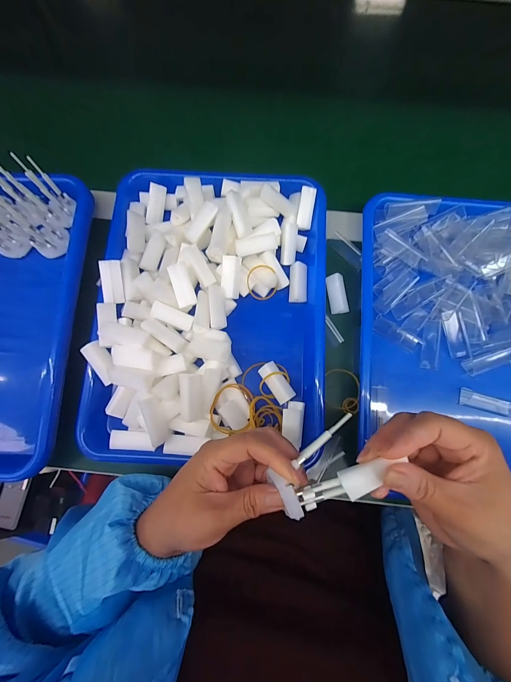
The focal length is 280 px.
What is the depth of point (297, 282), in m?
0.32
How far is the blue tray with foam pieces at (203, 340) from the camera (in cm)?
30.7
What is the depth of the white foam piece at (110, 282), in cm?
29.7
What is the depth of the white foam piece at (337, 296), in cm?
32.8
